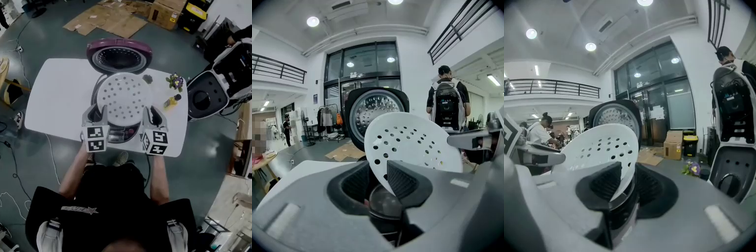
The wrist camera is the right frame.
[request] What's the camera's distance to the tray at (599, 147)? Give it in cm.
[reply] 22 centimeters.
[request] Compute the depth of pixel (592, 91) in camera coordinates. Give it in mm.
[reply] 4064 millimeters.
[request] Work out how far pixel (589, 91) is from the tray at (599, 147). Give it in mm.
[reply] 4829 millimeters.
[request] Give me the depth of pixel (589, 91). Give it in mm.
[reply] 3873 millimeters.
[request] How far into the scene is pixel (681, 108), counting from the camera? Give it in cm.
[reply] 222 centimeters.
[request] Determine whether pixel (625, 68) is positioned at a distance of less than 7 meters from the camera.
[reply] Yes.
